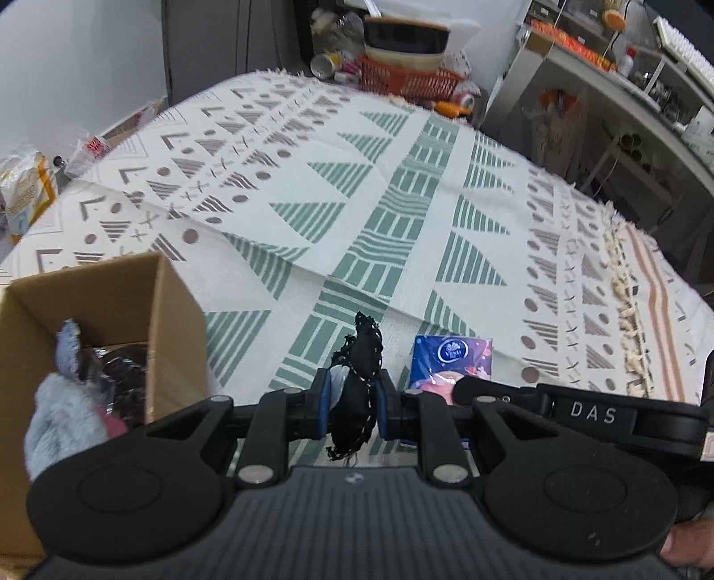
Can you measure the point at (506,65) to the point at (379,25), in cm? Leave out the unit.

50.7

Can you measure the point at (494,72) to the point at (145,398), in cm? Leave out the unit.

104.8

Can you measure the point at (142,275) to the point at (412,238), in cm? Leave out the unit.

24.1

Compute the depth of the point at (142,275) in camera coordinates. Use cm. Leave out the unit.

17.3

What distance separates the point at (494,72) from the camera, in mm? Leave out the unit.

728

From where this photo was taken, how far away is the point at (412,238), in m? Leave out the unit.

0.320

